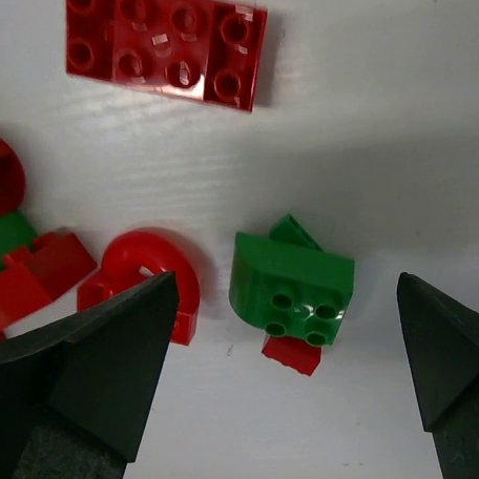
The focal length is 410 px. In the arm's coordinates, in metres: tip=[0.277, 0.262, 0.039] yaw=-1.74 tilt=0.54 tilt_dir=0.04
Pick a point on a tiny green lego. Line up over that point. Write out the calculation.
Tiny green lego: at (289, 289)
Where the gripper would land: (285, 284)
Offset right in the picture ≈ 0.002 m
Offset up in the picture ≈ 0.000 m
Picture right, in the arm's axes = (cos(yaw), sin(yaw)) = (cos(-1.74), sin(-1.74)) = (-0.168, -0.986)
Picture up, in the arm's axes = (-sin(yaw), cos(yaw)) = (0.986, -0.168)
Move = offset right * picture right + offset up * picture up = 0.002 * (-0.168, -0.986) + 0.000 * (0.986, -0.168) = (0.000, -0.002) m
Target = tip + move = (0.277, 0.262) + (0.000, -0.002) = (0.277, 0.260) m
Length of the move = sqrt(0.000^2 + (-0.002)^2) = 0.002 m
Lined up already (within 0.02 m)? 0.002 < 0.02, so yes
